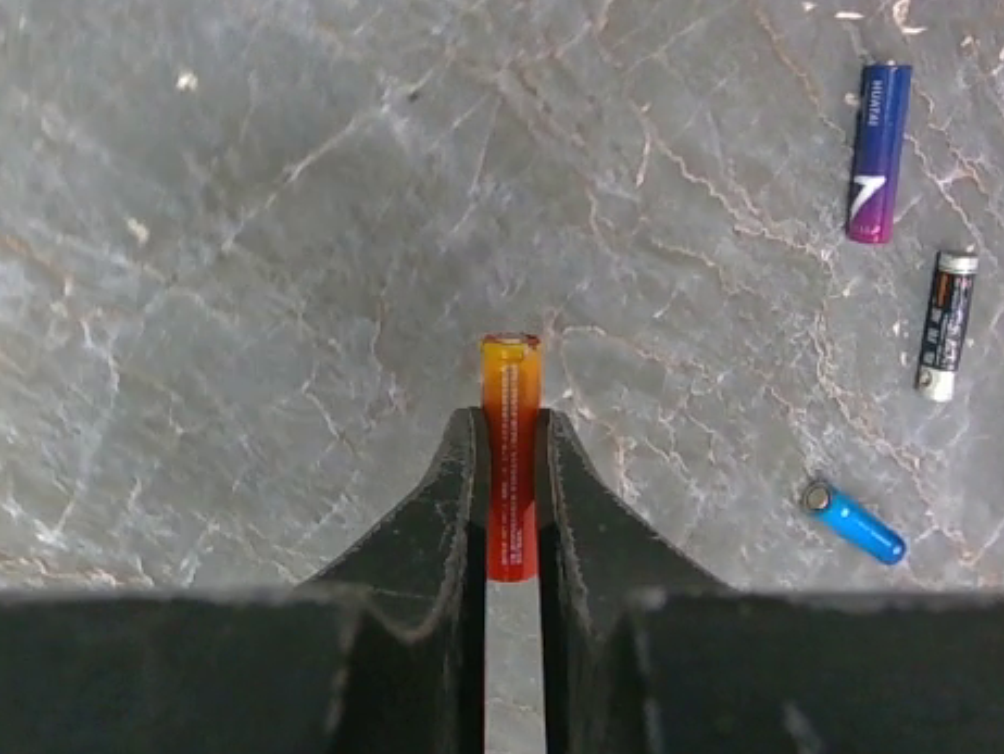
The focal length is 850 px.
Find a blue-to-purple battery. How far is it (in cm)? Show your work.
Pixel: (883, 81)
Edge pixels: (866, 243), (889, 64)
Size in pixels = sqrt((889 - 866)**2 + (243 - 64)**2) = 180 px
Actual size ~ 4.2 cm
Depth = focal length * actual size / size in pixels = 850 * 4.2 / 180 = 19.8 cm
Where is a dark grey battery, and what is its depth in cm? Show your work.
Pixel: (955, 268)
Edge pixels: (932, 398), (959, 250)
Size in pixels = sqrt((959 - 932)**2 + (398 - 250)**2) = 150 px
Actual size ~ 4.3 cm
Depth = focal length * actual size / size in pixels = 850 * 4.3 / 150 = 24.4 cm
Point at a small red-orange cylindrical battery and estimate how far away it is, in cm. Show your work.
Pixel: (511, 359)
Edge pixels: (510, 335), (510, 581)
Size in pixels = 581 - 335 = 246 px
Actual size ~ 4.3 cm
Depth = focal length * actual size / size in pixels = 850 * 4.3 / 246 = 14.9 cm
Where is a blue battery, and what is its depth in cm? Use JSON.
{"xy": [835, 507], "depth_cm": 23.2}
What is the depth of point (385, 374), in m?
0.170
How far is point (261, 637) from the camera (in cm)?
3.4
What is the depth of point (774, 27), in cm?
18.9
